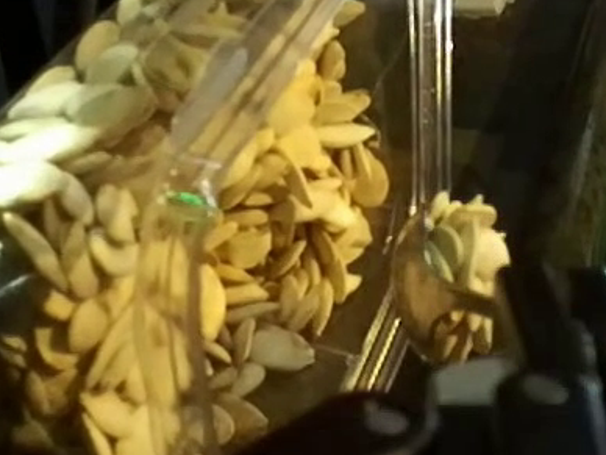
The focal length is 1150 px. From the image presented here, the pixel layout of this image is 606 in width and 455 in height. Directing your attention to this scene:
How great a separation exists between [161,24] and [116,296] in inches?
2.91

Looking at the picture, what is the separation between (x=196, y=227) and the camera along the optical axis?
252mm

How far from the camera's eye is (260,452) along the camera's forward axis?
0.377ft

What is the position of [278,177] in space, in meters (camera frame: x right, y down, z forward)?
(-0.007, -0.014, 0.317)

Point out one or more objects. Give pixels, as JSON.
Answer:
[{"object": "spoon bowl", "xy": [422, 296]}]

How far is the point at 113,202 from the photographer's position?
0.236m

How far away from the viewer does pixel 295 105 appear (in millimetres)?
316

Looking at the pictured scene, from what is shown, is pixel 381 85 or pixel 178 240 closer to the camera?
pixel 178 240

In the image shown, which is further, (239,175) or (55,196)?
(239,175)

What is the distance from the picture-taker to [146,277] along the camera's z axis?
0.246m

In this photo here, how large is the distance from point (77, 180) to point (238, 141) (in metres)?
0.037

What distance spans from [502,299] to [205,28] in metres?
0.134

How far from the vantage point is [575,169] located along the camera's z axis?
59.0 centimetres

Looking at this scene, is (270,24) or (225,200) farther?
(225,200)

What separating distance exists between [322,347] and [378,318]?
0.093 feet

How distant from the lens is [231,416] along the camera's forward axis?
300mm

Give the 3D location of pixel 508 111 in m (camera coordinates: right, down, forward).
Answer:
(0.131, -0.074, 0.728)

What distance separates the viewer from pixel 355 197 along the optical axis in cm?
35.8
